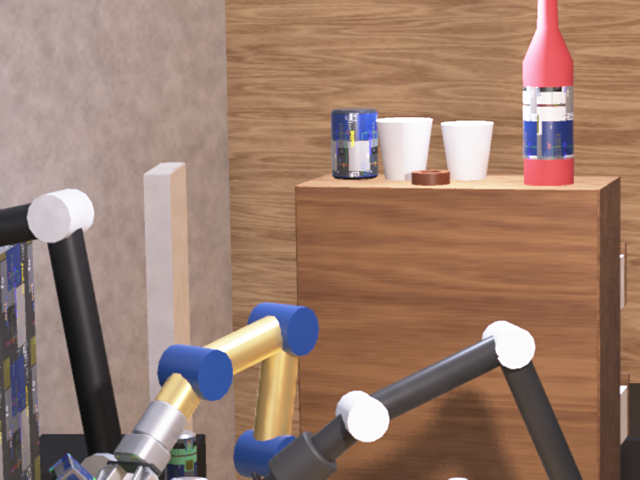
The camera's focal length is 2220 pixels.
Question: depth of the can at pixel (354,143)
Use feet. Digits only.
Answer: 11.5

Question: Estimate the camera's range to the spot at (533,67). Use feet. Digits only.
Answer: 11.0

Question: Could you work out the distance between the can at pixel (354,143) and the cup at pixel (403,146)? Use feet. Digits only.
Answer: 0.3

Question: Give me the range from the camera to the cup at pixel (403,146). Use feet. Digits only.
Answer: 11.4

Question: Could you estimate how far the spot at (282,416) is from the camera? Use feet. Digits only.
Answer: 10.6

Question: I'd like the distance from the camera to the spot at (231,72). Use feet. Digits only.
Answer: 22.3

